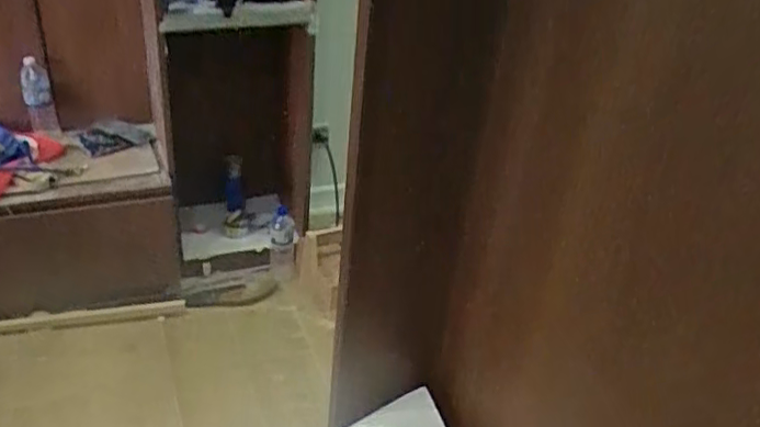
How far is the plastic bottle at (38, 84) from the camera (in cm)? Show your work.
Edge pixels: (31, 55), (38, 106)
Real size ≈ 12.9 cm
Size in the image = sqrt((38 - 31)^2 + (106 - 55)^2) = 51 px
Focal length ≈ 680 px
Distance from the camera = focal length * real size / size in the image = 680 * 12.9 / 51 = 172.0 cm
